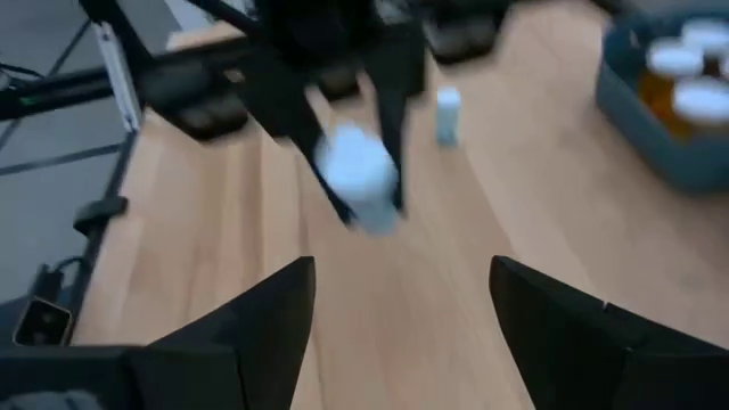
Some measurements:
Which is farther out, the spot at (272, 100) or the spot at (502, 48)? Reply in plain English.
Comparing the spot at (272, 100) with the spot at (502, 48), the object at greater depth is the spot at (502, 48).
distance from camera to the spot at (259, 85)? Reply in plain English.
Judging by eye, the spot at (259, 85) is 6.7 inches from the camera.
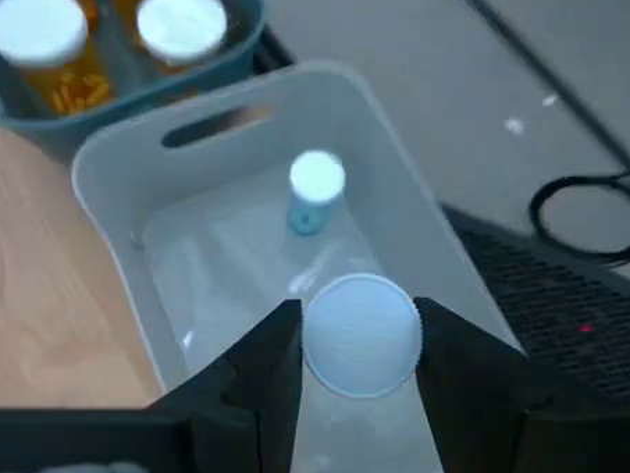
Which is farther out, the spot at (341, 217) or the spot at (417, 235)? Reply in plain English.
Comparing the spot at (341, 217) with the spot at (417, 235), the object at greater depth is the spot at (341, 217).
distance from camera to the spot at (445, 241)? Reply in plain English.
Judging by eye, the spot at (445, 241) is 7.7 inches from the camera.
